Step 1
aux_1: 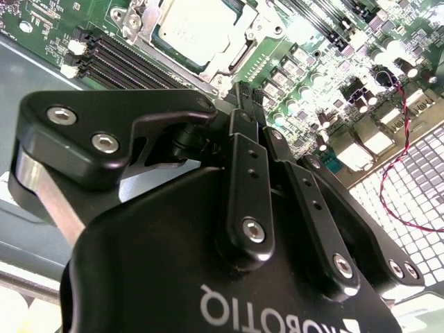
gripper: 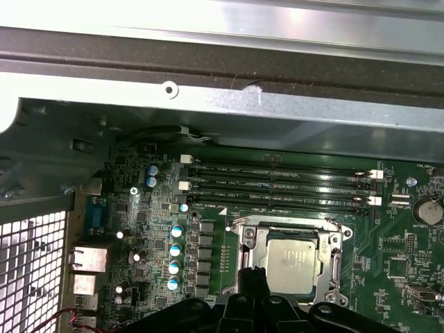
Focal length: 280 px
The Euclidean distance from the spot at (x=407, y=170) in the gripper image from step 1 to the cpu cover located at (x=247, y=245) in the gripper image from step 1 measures 0.15 metres.
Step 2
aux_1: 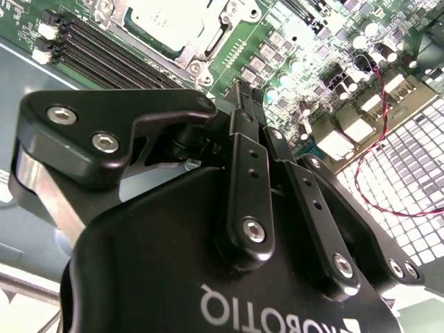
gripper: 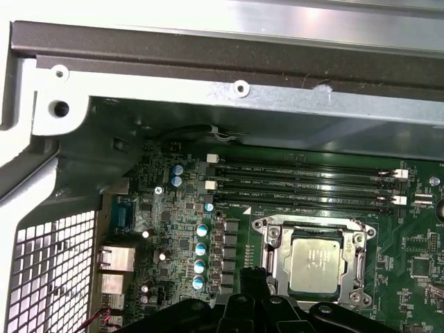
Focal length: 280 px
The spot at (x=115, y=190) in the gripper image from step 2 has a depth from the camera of 0.20 metres.
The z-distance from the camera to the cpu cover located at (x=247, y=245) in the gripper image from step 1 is 0.22 metres.
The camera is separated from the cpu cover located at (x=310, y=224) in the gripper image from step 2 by 0.22 metres.
